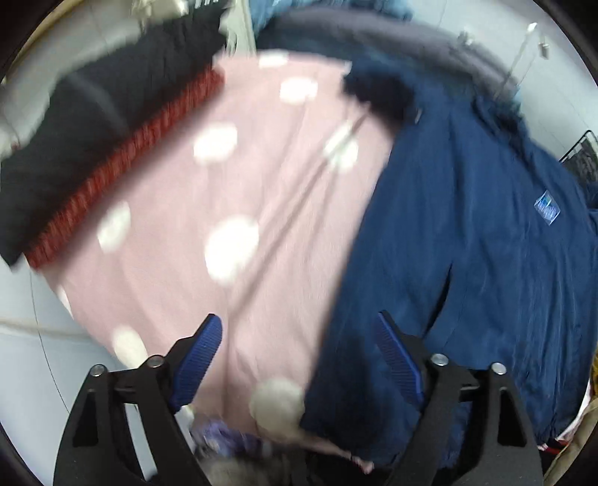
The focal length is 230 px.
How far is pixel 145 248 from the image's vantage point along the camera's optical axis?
0.254 metres

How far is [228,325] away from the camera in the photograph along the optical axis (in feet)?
0.733

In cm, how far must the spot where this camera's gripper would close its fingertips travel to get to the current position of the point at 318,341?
10.3

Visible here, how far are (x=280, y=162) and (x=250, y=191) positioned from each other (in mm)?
59

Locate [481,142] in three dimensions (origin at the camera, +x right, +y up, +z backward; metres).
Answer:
(0.358, 0.216, -0.301)

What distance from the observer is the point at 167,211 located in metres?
0.271

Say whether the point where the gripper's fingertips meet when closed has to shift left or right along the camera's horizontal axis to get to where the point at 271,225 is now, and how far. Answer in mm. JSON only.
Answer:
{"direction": "left", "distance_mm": 30}

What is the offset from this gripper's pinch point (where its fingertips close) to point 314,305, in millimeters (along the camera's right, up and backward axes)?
(17, -19, -98)

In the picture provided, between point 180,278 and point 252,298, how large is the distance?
3.53 inches

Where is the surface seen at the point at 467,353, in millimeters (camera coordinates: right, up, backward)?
(188, -112, -187)

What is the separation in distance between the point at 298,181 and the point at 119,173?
290 millimetres

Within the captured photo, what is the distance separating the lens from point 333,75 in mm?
397

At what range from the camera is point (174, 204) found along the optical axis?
0.900 ft

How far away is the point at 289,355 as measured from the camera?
213 millimetres

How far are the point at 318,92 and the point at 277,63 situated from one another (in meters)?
0.182

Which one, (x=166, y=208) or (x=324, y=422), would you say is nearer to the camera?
(x=324, y=422)

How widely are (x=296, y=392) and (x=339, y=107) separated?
0.430 meters

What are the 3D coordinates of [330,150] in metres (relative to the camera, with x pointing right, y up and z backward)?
(0.045, 0.145, -0.301)

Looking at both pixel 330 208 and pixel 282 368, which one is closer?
pixel 282 368

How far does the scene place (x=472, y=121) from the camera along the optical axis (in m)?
0.321

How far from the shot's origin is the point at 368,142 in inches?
12.23

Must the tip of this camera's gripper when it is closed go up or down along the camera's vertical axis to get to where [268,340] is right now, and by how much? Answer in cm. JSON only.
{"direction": "down", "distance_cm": 5.3}

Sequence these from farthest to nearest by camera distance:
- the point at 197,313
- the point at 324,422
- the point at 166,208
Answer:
the point at 166,208 → the point at 197,313 → the point at 324,422

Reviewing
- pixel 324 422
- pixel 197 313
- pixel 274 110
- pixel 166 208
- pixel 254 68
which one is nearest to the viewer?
pixel 324 422

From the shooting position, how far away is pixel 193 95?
0.301 m

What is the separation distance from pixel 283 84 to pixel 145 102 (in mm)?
275

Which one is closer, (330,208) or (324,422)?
(324,422)
